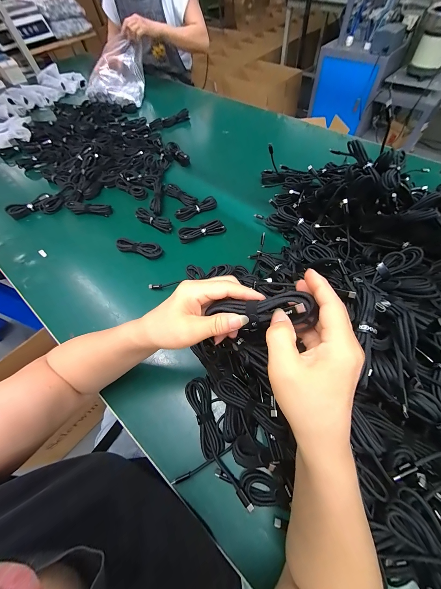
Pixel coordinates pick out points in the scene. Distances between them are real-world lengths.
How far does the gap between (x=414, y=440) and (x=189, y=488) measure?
0.29 metres

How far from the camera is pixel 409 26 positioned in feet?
4.66

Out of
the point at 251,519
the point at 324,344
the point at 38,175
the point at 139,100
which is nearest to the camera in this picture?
the point at 324,344

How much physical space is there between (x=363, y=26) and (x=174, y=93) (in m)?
1.60

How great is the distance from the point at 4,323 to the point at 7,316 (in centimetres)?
4.6

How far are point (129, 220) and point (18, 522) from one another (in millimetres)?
574

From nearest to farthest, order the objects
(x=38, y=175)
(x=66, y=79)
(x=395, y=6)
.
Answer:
(x=38, y=175) < (x=66, y=79) < (x=395, y=6)

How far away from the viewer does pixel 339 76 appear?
1.66m

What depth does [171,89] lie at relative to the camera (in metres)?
1.11

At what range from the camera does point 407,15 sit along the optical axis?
1.41 metres

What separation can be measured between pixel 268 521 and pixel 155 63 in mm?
1677

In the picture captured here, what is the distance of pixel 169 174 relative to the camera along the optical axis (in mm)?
692

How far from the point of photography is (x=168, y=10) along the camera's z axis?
0.97m

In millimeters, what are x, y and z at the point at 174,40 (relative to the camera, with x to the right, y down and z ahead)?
(-187, -1077, 981)

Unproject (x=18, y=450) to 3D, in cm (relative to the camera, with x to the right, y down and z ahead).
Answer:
(-20.4, 16.0, 23.4)

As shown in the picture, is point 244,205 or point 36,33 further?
point 36,33

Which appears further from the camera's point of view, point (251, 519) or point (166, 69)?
point (166, 69)

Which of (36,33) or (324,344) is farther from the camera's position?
(36,33)

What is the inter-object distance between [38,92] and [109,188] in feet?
2.63

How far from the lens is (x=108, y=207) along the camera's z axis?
61.3cm

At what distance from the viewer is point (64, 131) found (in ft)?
2.63

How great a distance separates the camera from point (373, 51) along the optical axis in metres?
1.40

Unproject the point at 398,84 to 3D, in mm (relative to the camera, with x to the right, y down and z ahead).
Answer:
(1263, -1464, 1489)
